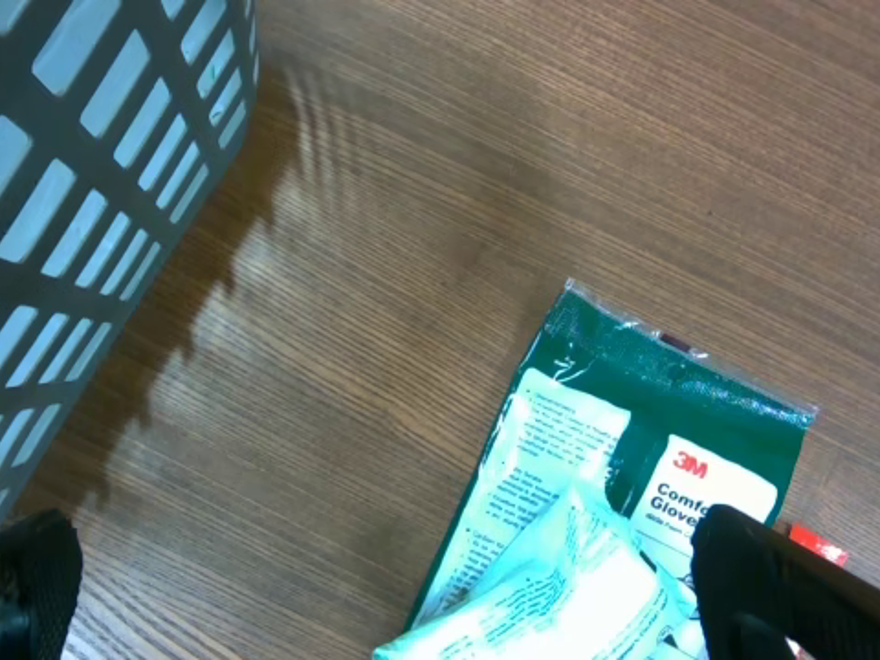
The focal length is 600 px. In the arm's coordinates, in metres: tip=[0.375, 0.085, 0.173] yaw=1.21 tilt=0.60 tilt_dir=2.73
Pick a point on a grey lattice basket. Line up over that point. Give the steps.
Grey lattice basket: pixel (24, 127)
Going straight down, the gripper lands at: (373, 458)
Offset right in the image ~ -0.074 m
Offset up in the image ~ 0.077 m
Image right, in the arm's axes = (cos(yaw), sin(yaw)) = (cos(1.21), sin(1.21)) = (0.353, 0.936)
Image up, in the arm's axes = (-sin(yaw), cos(yaw)) = (-0.936, 0.353)
Move = offset right * image right + offset up * image up = -0.074 * (0.353, 0.936) + 0.077 * (-0.936, 0.353) = (-0.098, -0.042) m
Goal = tip + move = (0.375, 0.085) + (-0.098, -0.042) = (0.277, 0.043) m
Length of the move = sqrt((-0.098)**2 + (-0.042)**2) = 0.107 m
Lined up before the move (within 0.02 m)? 0.107 >= 0.02, so no
